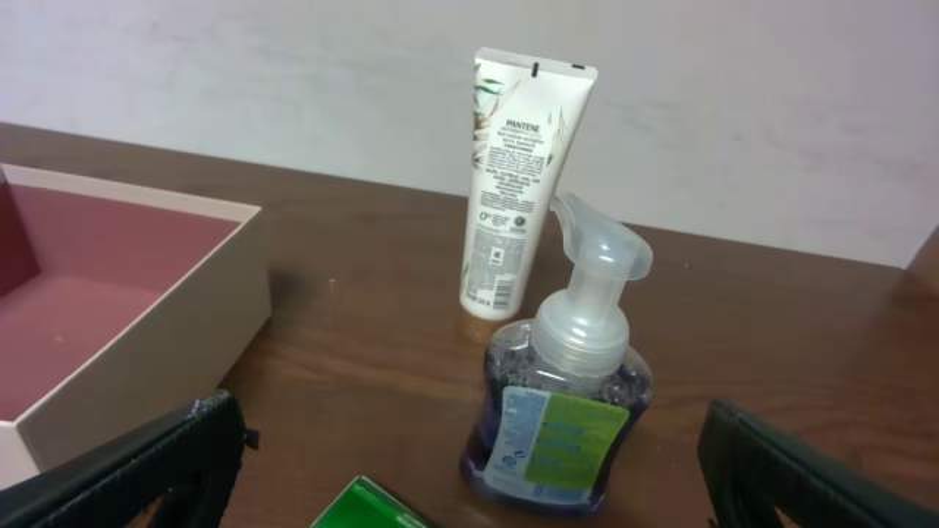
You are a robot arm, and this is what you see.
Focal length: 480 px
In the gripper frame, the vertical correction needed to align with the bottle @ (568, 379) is 0.058 metres down.
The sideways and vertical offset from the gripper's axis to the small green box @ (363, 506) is 0.049 metres to the left and 0.127 metres down.
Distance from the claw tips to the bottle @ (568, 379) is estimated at 0.117 metres.
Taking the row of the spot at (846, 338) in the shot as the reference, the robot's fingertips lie below it.
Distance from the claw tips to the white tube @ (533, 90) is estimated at 0.246 metres.
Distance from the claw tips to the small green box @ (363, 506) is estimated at 0.159 metres.
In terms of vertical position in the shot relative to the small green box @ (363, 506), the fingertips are further up.
